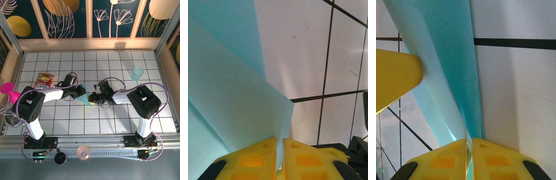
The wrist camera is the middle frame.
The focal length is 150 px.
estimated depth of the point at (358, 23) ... 8 in
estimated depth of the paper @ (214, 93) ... 3 in
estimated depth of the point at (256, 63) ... 4 in
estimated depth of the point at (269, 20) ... 4 in
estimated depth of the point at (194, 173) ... 4 in
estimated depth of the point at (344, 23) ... 7 in
